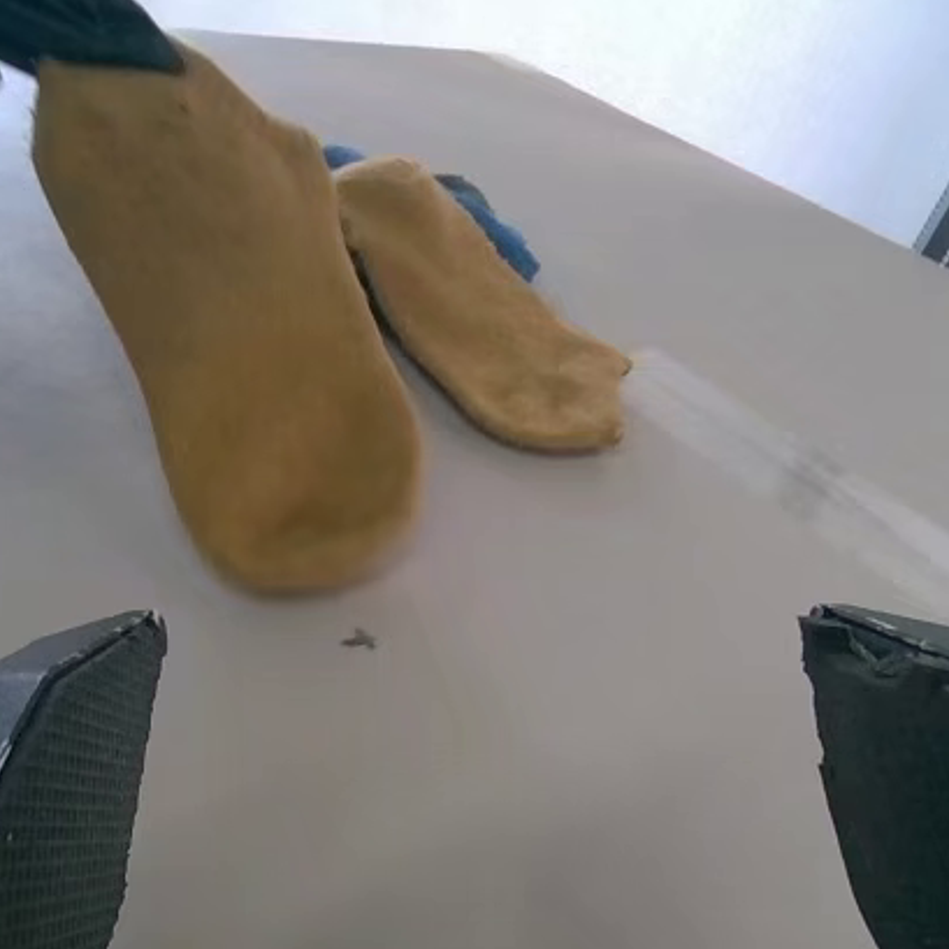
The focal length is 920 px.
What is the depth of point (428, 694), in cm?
22.7
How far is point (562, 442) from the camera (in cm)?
32.4
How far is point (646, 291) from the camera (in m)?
0.47
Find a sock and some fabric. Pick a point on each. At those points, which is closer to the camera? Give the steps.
Sock: at (191, 200), depth ~ 22.8 cm
Fabric: at (506, 240), depth ~ 41.2 cm
Depths: 22.8 < 41.2
Closer: sock
